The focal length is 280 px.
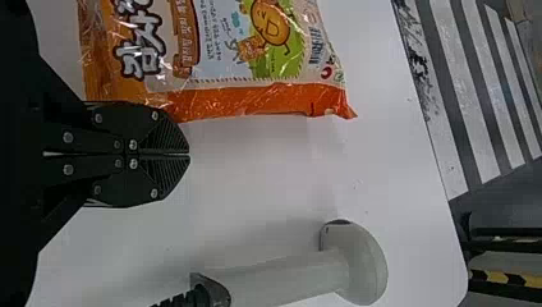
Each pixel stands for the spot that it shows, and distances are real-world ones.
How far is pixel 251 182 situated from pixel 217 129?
56 millimetres

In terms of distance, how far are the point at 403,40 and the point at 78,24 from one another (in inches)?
95.61

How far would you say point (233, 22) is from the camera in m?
0.20

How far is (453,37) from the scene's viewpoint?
2846mm

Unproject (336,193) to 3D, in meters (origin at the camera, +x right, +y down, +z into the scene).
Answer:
(0.070, 0.047, 0.315)

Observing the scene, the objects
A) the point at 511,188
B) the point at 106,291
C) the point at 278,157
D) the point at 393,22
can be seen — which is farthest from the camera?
the point at 511,188

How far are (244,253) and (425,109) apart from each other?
229.0 cm

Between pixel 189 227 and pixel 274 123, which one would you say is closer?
pixel 189 227

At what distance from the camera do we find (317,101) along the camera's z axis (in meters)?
0.26

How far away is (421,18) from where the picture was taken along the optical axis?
248.3 cm

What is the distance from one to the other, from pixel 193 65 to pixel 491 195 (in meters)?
3.20

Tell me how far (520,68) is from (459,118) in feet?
9.62

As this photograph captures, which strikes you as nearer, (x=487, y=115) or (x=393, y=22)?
(x=393, y=22)

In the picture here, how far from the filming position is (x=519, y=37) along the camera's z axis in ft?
15.31

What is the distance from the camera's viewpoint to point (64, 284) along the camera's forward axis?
16.5 cm

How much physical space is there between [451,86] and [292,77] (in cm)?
289.7

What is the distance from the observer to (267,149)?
0.895 ft

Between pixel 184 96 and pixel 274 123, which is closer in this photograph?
pixel 184 96

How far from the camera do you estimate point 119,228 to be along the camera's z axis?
0.19 m

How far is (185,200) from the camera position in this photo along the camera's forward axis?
21.7cm

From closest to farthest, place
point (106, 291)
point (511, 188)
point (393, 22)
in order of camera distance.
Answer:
point (106, 291), point (393, 22), point (511, 188)

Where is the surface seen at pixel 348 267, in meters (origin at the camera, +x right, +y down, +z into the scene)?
(0.056, 0.088, 0.211)

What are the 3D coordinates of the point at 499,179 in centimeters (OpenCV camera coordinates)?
(224.4, 27.6, 275.8)
